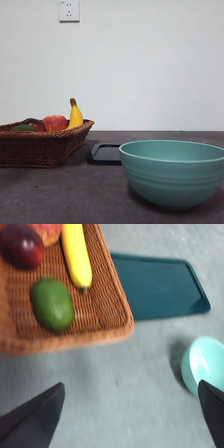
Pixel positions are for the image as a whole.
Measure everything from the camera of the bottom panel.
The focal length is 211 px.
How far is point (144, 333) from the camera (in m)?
0.42
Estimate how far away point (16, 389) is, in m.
0.28
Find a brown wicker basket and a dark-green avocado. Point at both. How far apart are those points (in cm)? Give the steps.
Brown wicker basket: pixel (105, 312), depth ≈ 36.2 cm
Dark-green avocado: pixel (51, 304), depth ≈ 28.6 cm
Gap across the image ≈ 6.2 cm
Depth gap = 36.2 − 28.6 = 7.6 cm
Straight-line distance = √(gap across the image² + depth gap²) = √(6.2² + 7.6²) = 9.8 cm
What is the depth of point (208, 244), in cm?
68.6
